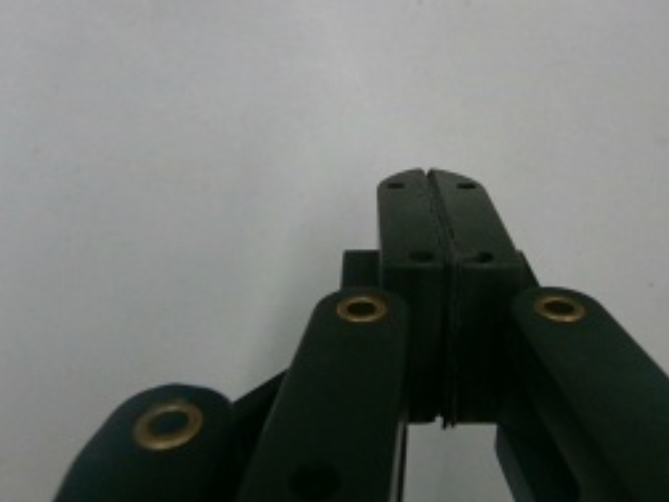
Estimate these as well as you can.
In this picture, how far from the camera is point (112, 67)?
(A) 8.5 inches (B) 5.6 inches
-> (B) 5.6 inches
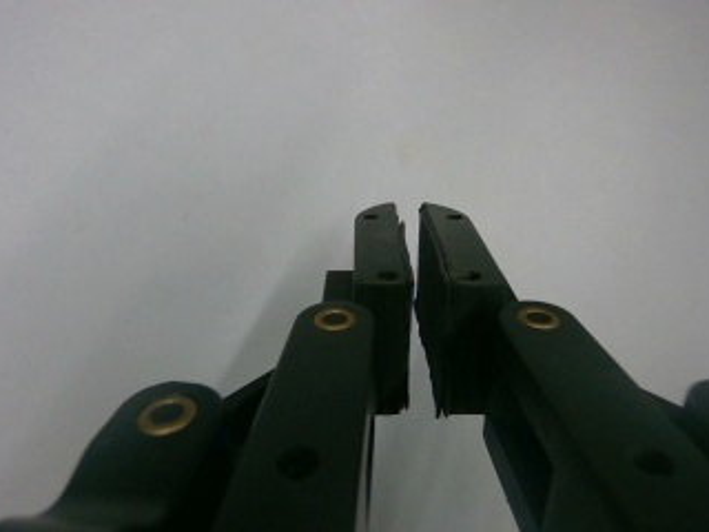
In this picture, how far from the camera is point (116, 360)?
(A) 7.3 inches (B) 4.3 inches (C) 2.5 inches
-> (B) 4.3 inches
